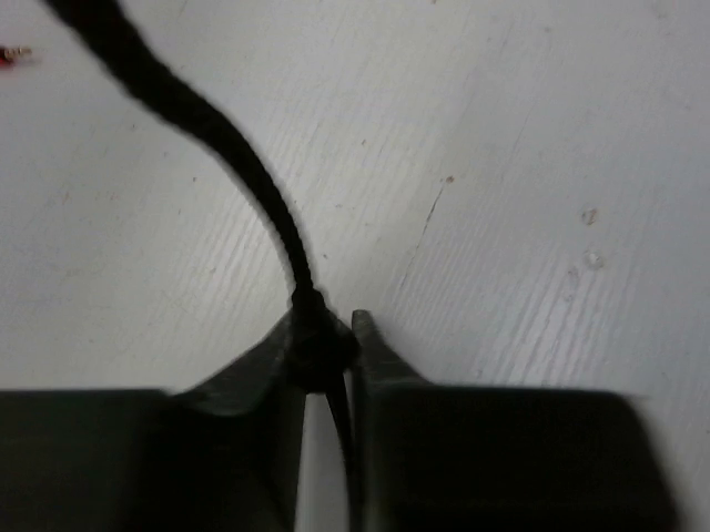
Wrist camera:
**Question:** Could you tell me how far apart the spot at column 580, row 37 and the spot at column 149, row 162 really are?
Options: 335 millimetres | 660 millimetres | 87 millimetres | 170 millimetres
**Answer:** 170 millimetres

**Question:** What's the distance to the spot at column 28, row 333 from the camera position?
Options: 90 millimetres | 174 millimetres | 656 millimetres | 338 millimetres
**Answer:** 174 millimetres

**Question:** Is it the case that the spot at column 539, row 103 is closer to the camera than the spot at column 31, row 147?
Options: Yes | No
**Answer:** Yes

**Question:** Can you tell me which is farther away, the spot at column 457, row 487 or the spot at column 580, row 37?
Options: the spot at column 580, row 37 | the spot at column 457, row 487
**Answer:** the spot at column 580, row 37

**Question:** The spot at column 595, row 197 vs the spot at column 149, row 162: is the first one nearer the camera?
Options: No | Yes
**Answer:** Yes

